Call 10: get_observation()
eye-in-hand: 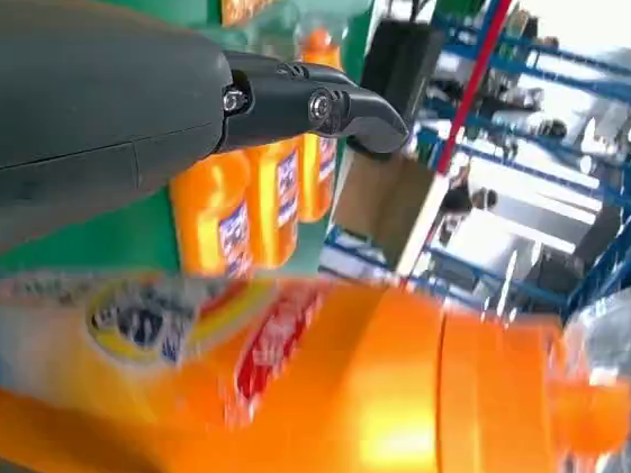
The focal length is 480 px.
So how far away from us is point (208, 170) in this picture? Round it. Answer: 42 centimetres
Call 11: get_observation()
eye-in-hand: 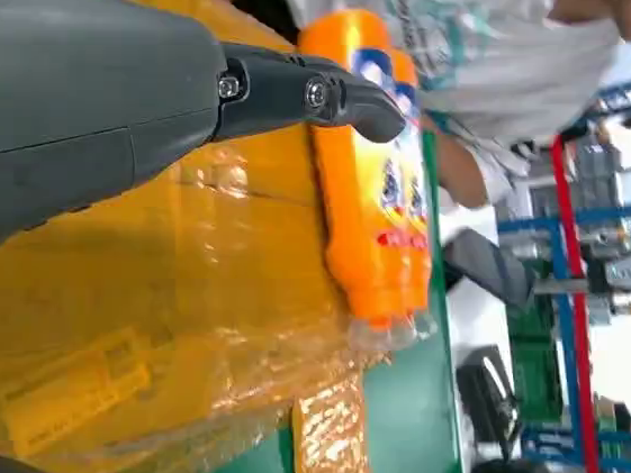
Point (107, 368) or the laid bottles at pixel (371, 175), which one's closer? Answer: point (107, 368)
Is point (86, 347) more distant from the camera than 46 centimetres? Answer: no
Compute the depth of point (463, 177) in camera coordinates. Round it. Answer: 92 centimetres
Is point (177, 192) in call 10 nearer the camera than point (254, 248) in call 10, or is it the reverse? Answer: point (177, 192) in call 10
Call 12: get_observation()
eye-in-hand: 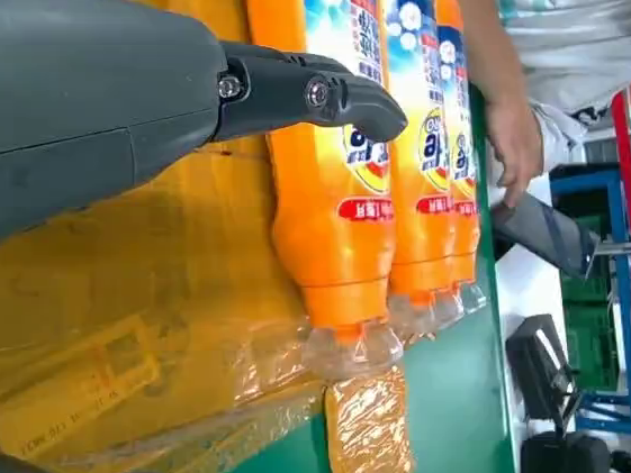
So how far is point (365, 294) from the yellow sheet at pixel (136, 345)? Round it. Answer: 14 centimetres
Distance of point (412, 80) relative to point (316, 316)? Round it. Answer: 19 centimetres
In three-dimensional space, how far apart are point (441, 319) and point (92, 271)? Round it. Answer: 29 centimetres
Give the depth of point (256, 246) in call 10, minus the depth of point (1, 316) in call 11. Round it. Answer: 38 centimetres
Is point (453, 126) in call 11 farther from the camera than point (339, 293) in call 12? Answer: yes
